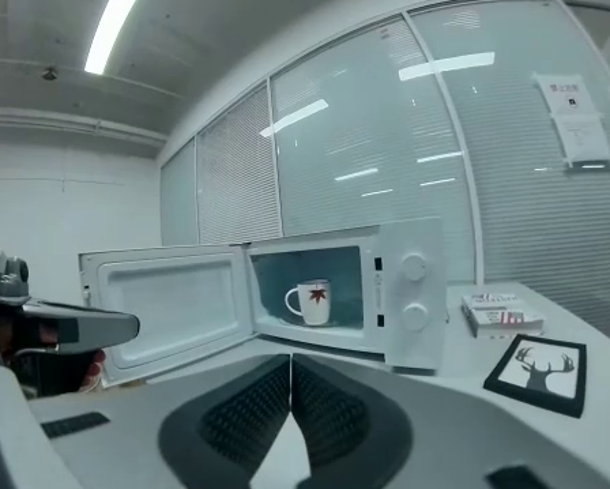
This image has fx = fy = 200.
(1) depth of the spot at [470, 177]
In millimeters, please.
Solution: Close to 775mm.
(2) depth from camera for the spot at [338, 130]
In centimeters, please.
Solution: The spot at [338, 130] sits about 110.8cm away.
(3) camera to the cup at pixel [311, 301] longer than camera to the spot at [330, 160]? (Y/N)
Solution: N.
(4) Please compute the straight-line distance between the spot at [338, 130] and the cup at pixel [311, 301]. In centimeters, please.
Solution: My estimate is 105.3cm.
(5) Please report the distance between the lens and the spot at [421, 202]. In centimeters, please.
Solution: 90.4cm from the camera.
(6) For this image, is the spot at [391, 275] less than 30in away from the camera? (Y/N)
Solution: Y.
